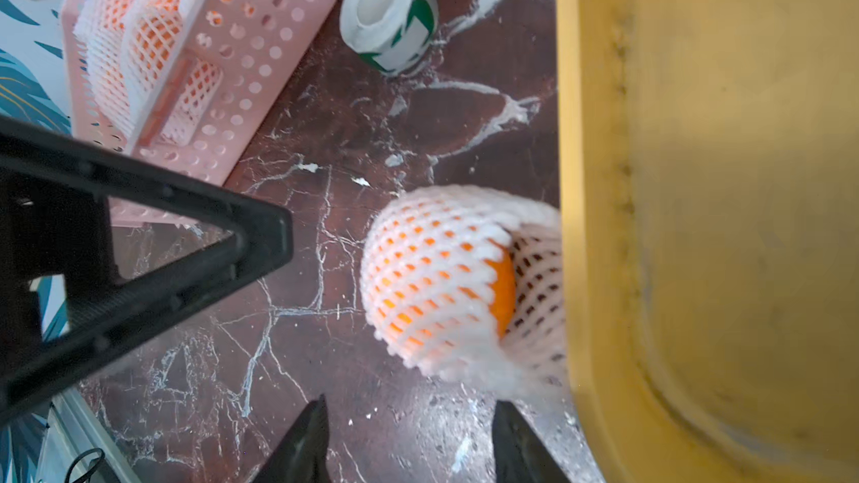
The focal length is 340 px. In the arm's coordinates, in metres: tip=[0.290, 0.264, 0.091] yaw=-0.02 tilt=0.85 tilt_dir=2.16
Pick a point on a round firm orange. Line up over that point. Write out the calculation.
Round firm orange: at (502, 286)
Going straight down, the gripper lands at: (500, 371)
Gap right in the image ≈ 0.017 m
Gap up in the image ≈ 0.034 m
Image right, in the arm's axes = (cos(yaw), sin(yaw)) = (cos(-0.02), sin(-0.02)) = (1.000, -0.020)
Image up, in the arm's axes = (-sin(yaw), cos(yaw)) = (0.020, 1.000)
Move = gap right · image right + gap up · image up = 0.017 · (1.000, -0.020) + 0.034 · (0.020, 1.000) = (0.018, 0.034) m
Goal = tip + move = (0.290, 0.264) + (0.018, 0.034) = (0.308, 0.298) m
Length of the move = √(0.018² + 0.034²) = 0.038 m
Already lined up (within 0.02 m)? 0.038 ≥ 0.02, so no
